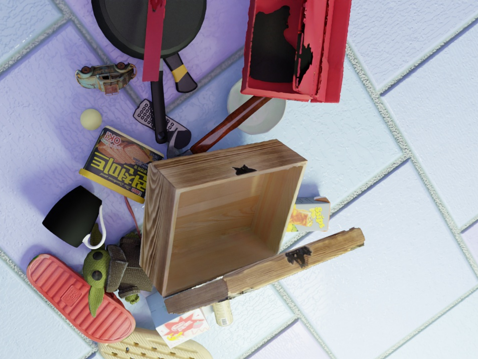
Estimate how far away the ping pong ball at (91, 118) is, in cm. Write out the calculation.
Edge pixels: (79, 119), (102, 119)
Real span across the view ~ 4.2 cm
Span in pixels = 102 - 79 = 23 px
Focal length ~ 460 px
Distance from the camera = focal length * real span / span in pixels = 460 * 4.2 / 23 = 84.0 cm
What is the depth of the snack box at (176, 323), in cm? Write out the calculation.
Edge pixels: (156, 291), (182, 343)
Real span across the view ~ 11.6 cm
Span in pixels = sqrt((182 - 156)**2 + (343 - 291)**2) = 58 px
Distance from the camera = focal length * real span / span in pixels = 460 * 11.6 / 58 = 92.0 cm
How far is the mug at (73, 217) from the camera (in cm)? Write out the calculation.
Edge pixels: (53, 205), (104, 242)
Real span across the view ~ 12.0 cm
Span in pixels = sqrt((104 - 53)**2 + (242 - 205)**2) = 63 px
Distance from the camera = focal length * real span / span in pixels = 460 * 12.0 / 63 = 87.6 cm
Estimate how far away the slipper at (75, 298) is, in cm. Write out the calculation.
Edge pixels: (33, 259), (126, 337)
Real span across the view ~ 24.9 cm
Span in pixels = sqrt((126 - 33)**2 + (337 - 259)**2) = 121 px
Distance from the camera = focal length * real span / span in pixels = 460 * 24.9 / 121 = 94.7 cm
